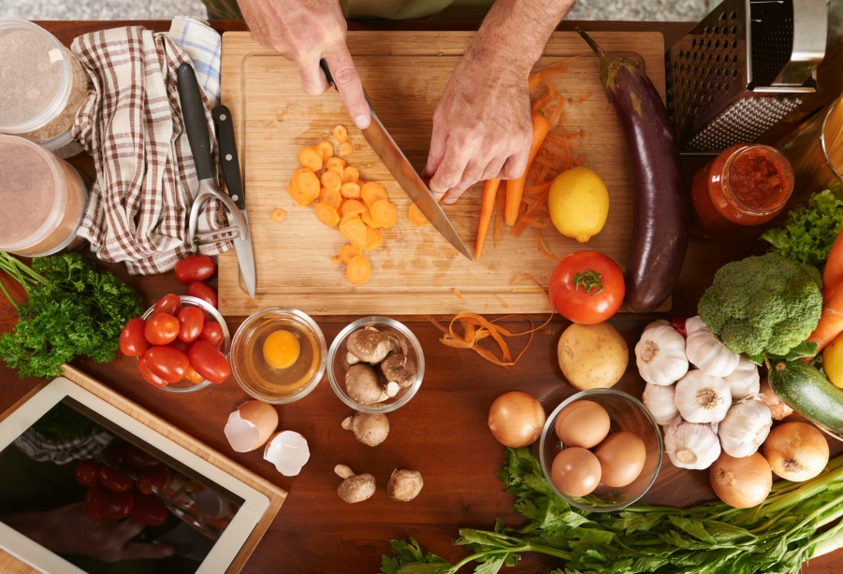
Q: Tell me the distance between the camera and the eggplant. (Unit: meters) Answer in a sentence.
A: It's roughly 0.748 metres from the lens.
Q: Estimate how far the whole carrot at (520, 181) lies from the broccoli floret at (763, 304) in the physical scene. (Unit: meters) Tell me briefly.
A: About 0.262 metres.
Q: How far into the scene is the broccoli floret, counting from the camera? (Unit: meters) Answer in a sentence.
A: That's 0.670 metres.
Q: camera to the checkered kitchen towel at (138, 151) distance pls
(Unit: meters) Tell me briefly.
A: Close to 0.750 metres.
